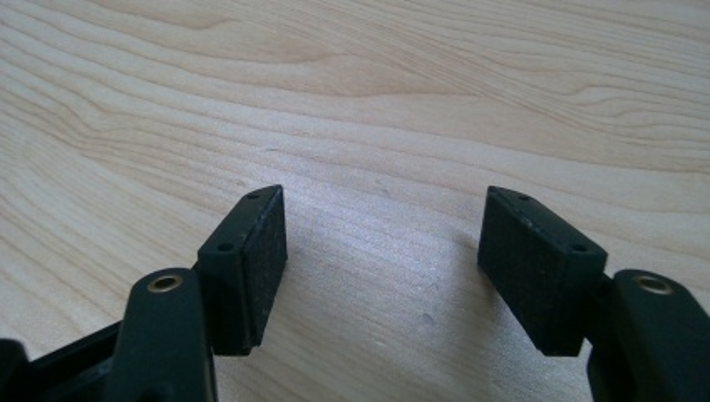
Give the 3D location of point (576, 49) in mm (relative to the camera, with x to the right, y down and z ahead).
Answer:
(93, -63, 151)

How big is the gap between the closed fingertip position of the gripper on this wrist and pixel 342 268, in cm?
2.0

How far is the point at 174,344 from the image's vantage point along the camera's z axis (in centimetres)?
5.1

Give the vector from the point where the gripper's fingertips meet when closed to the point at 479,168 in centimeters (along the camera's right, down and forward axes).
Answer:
(3.3, -1.7, 0.9)

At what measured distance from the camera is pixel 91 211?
0.113 metres

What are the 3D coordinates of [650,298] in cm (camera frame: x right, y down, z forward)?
(4.8, 1.6, 5.9)

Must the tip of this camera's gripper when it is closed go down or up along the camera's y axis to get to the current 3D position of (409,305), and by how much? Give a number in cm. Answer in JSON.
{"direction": "down", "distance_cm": 2.2}

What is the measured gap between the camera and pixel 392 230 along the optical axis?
11.0 centimetres

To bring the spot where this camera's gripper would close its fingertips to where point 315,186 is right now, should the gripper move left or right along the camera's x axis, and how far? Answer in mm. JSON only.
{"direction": "left", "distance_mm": 21}

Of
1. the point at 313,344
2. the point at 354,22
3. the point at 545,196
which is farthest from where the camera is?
the point at 354,22

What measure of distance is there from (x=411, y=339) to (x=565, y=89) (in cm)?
11.2

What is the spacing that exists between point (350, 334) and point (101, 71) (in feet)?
0.461

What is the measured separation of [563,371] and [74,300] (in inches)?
5.17

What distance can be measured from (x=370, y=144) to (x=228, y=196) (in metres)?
0.050

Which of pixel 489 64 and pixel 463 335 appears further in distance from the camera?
pixel 489 64

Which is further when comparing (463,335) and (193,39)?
(193,39)

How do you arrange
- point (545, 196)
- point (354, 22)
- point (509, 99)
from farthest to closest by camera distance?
point (354, 22)
point (509, 99)
point (545, 196)

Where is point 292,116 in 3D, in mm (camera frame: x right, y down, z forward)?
(-23, -31, 132)

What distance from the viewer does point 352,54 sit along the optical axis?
14.8 cm

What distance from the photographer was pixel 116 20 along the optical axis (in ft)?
0.522

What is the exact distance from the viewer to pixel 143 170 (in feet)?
0.396

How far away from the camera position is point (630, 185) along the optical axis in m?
0.119

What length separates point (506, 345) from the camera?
9.4 cm

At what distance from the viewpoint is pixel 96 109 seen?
0.134 m

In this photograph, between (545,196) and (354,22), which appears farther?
(354,22)

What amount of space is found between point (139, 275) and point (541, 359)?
0.365 ft
